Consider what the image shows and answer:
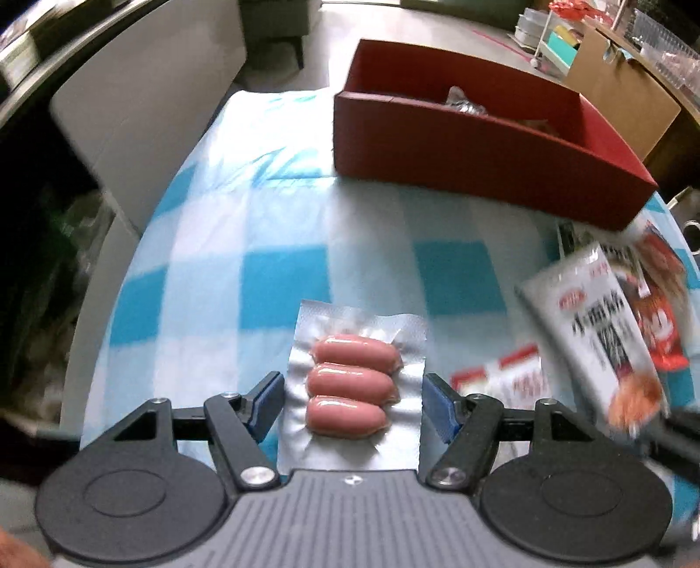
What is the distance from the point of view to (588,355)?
0.526 feet

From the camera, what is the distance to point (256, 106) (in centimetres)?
28.8

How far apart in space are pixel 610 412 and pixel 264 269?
233 mm

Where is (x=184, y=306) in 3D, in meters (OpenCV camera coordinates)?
(-0.106, 0.001, 0.186)

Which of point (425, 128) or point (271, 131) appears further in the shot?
point (271, 131)

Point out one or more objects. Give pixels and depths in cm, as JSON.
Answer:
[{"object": "red box", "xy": [481, 166], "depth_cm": 20.9}, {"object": "blue-and-white checked cloth", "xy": [285, 280], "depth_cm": 19.5}, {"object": "white chair", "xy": [145, 109], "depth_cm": 30.1}]

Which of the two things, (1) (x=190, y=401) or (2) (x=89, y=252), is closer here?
(1) (x=190, y=401)

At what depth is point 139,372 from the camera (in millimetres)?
171

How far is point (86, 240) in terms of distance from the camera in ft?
0.792

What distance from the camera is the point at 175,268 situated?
19.8 cm

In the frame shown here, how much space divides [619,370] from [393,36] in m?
1.332

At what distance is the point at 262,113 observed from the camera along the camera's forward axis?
0.920ft

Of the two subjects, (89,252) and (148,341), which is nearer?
(148,341)

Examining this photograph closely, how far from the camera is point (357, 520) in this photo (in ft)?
0.161

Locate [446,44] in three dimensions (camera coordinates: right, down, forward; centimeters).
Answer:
(37.1, -102.2, 94.0)

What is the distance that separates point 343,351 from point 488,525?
106 mm

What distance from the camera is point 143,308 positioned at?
19.0 centimetres

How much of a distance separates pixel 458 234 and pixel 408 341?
0.104 m
